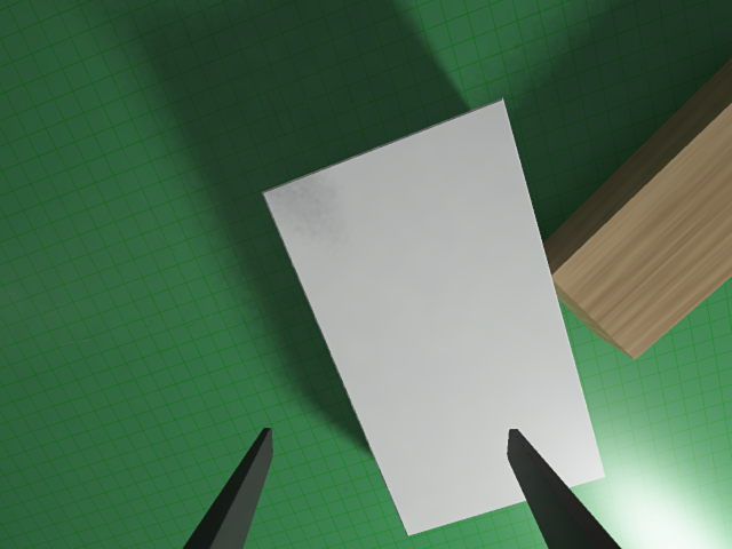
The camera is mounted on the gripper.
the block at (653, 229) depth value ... 0.157 m.
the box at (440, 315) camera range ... 0.157 m.
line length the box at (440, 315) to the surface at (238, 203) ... 0.110 m.
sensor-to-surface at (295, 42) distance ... 0.169 m.
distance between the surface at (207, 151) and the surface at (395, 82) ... 0.093 m.
